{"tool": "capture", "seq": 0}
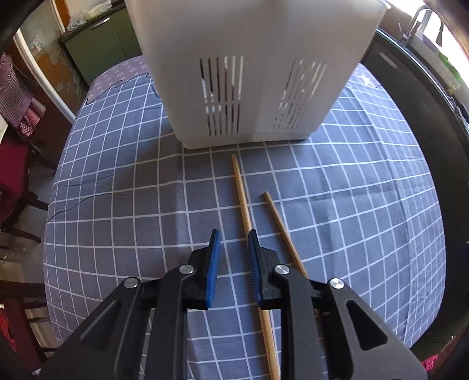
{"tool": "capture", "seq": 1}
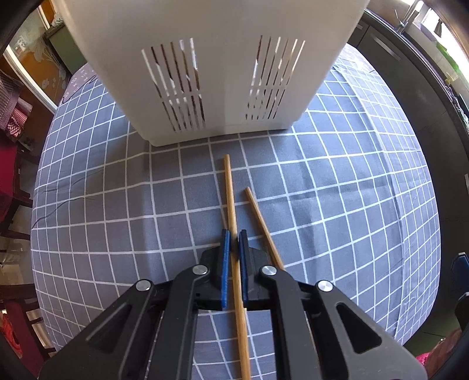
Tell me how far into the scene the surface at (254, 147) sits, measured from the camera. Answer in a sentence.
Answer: The depth is 14.9 centimetres.
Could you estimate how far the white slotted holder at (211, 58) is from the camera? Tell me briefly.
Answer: Estimated at 6.8 centimetres.
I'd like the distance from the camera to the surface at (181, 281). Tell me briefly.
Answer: Roughly 7.0 centimetres from the viewpoint.
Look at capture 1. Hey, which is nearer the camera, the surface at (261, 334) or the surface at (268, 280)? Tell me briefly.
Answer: Looks like the surface at (268, 280).
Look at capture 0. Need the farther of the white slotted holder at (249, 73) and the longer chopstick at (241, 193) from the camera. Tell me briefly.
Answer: Looks like the longer chopstick.
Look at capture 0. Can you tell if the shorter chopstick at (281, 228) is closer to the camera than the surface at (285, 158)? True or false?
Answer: true
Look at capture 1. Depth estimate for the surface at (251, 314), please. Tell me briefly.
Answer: 11.5 centimetres, roughly.
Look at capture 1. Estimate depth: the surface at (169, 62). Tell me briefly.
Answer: Estimated at 6.5 centimetres.
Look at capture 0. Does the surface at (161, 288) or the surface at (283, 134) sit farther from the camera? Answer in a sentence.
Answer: I'd go with the surface at (283, 134).
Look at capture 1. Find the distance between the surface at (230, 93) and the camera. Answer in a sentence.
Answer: Its depth is about 9.7 centimetres.
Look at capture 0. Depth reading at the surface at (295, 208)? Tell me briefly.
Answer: About 14.9 centimetres from the camera.
